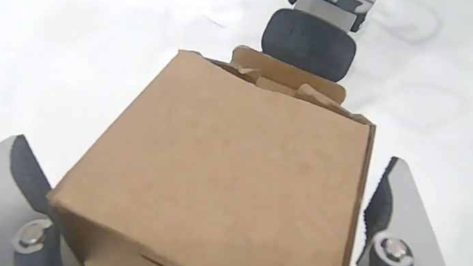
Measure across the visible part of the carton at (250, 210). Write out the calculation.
Real span ~ 8.4 cm
Edge pixels: (102, 134), (349, 261)
Apparent span = sqrt((349 - 102)**2 + (261 - 134)**2) = 278 px
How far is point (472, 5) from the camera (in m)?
0.313
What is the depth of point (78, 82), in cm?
21.9
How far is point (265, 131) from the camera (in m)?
0.109
